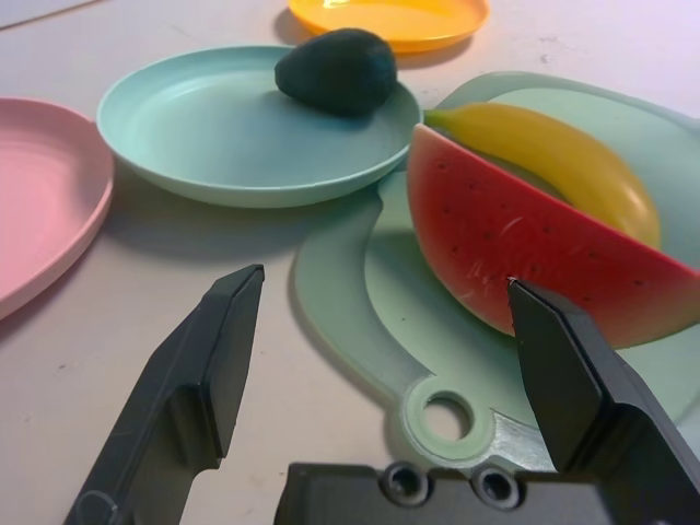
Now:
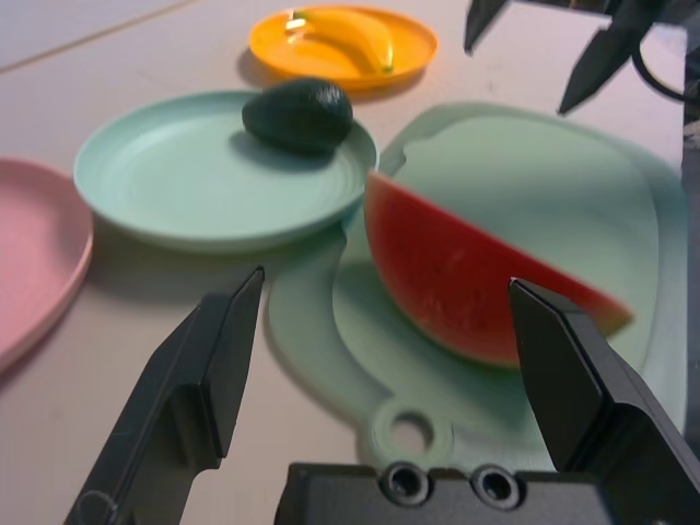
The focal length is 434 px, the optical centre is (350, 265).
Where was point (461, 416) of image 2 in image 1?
[503, 403]
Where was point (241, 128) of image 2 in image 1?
[273, 86]
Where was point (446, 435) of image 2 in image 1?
[486, 421]
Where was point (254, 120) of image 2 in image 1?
[287, 78]
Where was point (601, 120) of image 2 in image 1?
[667, 98]
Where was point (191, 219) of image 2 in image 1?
[217, 173]
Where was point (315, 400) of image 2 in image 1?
[340, 373]
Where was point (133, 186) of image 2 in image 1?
[159, 136]
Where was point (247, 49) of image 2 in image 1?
[286, 9]
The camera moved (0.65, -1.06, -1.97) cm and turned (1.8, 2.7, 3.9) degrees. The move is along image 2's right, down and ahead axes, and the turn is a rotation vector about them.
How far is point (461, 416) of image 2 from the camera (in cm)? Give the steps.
Match in image 1: (503, 403)
Lens distortion: small
Without the rotation = (503, 403) rotated by (-1.8, -2.7, -3.9) degrees = (491, 406)
Parallax in x = 491 - 461 = 30 px
Pixels from centre = 491 - 350 = 141 px
Depth = (focal length * move right - pixels from centre * move ahead) / parallax = (434 * 0.65 - 141 * (-1.97)) / 30 = (282.1 - (-277.77)) / 30 = 559.87 / 30 = 18.7 cm
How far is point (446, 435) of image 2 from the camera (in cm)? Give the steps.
Match in image 1: (486, 421)
Lens distortion: small
Without the rotation = (486, 421) rotated by (-1.8, -2.7, -3.9) degrees = (476, 425)
Parallax in x = 476 - 446 = 30 px
Pixels from centre = 476 - 350 = 126 px
Depth = (focal length * move right - pixels from centre * move ahead) / parallax = (434 * 0.65 - 126 * (-1.97)) / 30 = (282.1 - (-248.22)) / 30 = 530.32 / 30 = 17.7 cm
